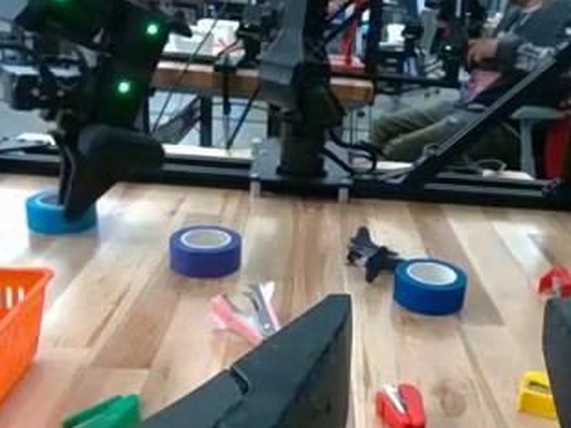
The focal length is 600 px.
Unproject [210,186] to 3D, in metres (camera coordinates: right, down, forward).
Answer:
(-0.089, -0.034, 0.773)

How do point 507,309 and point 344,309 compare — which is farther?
point 507,309

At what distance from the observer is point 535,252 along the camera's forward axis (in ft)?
2.037

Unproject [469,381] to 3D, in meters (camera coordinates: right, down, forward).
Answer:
(0.129, 0.118, 0.401)

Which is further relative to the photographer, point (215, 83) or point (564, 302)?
point (215, 83)

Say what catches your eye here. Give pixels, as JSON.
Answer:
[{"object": "seated person", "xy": [515, 32]}]

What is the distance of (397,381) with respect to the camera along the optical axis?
0.402m

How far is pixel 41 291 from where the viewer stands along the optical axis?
1.307ft

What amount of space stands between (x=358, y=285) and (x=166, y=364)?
0.620 ft

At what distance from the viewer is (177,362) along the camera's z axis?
42.0 cm

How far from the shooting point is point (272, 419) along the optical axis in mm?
64

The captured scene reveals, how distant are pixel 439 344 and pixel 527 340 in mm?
75

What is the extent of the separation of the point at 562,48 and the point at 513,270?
12.07 inches

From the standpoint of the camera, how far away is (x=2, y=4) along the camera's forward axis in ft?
1.739

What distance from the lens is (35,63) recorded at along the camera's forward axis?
1.807 ft

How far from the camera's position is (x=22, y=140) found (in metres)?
0.841

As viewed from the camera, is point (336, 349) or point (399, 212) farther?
point (399, 212)
